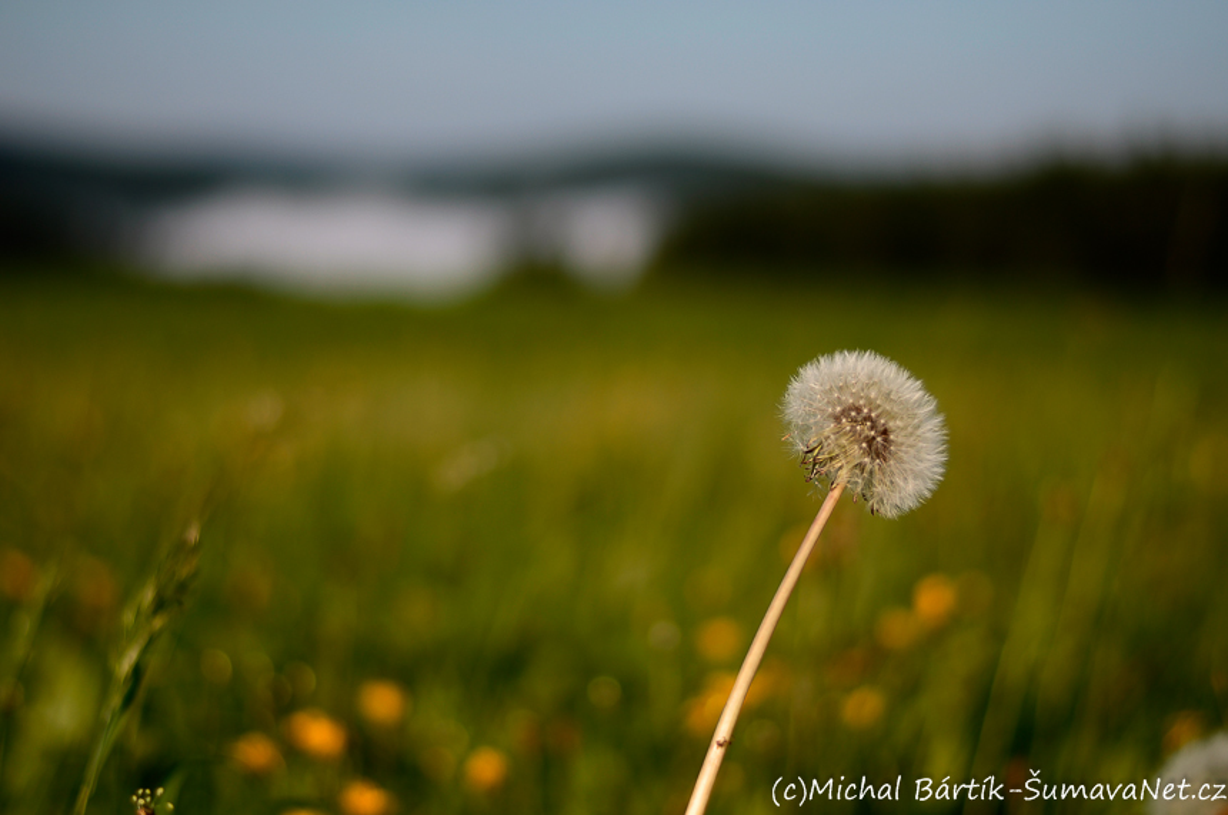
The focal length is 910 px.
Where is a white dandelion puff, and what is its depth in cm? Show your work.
Location: (867, 430)
Opposite edges: (801, 368), (933, 491)
Span in the image = √((933 - 801)² + (491 - 368)²) = 180 px
Real span ≈ 4.4 cm
Distance = focal length · real span / span in the image = 910 · 4.4 / 180 = 22.2 cm
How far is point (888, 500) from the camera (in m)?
0.21
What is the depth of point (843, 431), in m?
0.22
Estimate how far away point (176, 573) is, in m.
0.24
